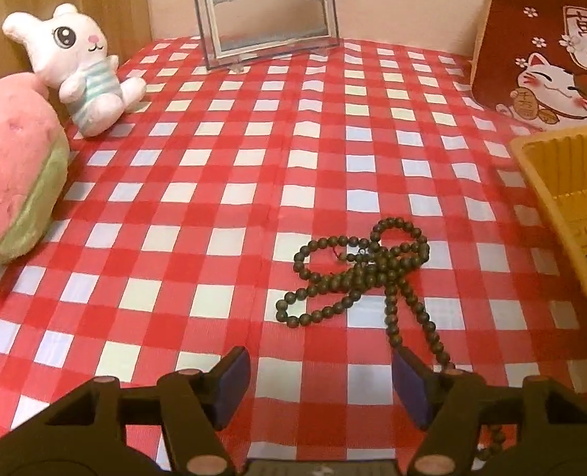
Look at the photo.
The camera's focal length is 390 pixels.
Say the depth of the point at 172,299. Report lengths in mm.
251 mm
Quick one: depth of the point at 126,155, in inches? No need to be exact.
14 in
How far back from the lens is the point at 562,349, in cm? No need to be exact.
22 cm
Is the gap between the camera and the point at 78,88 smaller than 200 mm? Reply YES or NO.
NO
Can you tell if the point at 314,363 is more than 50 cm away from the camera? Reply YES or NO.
NO
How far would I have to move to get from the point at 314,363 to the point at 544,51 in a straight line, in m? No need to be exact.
0.43 m
